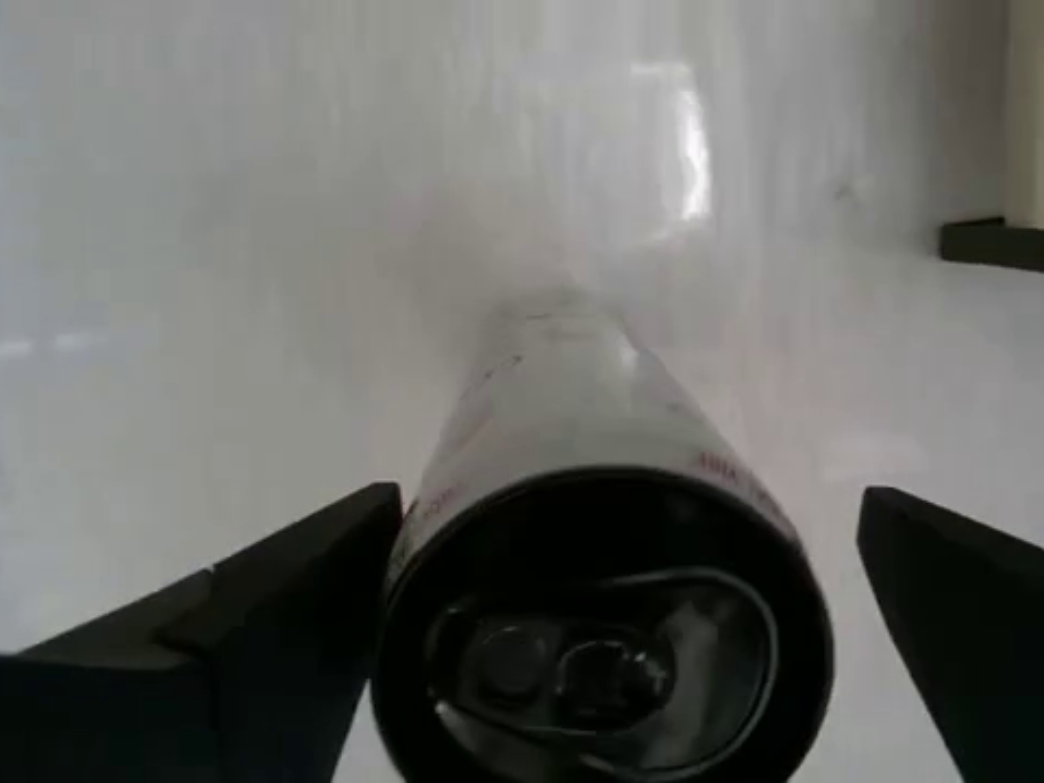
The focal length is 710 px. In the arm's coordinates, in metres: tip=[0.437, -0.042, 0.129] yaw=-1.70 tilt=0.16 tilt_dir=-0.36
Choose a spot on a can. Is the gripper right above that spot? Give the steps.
Can: at (607, 640)
Spot straight below the gripper: (639, 515)
Gap right in the picture ≈ -0.008 m
Gap up in the picture ≈ -0.002 m
Picture right, in the arm's axes = (cos(yaw), sin(yaw)) = (cos(-1.70), sin(-1.70)) = (-0.129, -0.992)
Picture up, in the arm's axes = (-sin(yaw), cos(yaw)) = (0.992, -0.129)
Move = gap right * picture right + gap up * picture up = -0.008 * (-0.129, -0.992) + (-0.002) * (0.992, -0.129) = (-0.001, 0.008) m
New position = tip + move = (0.437, -0.042) + (-0.001, 0.008) = (0.436, -0.034) m
Length of the move = sqrt((-0.001)^2 + 0.008^2) = 0.008 m
Lined up (within 0.02 m)? 0.008 < 0.02, so yes
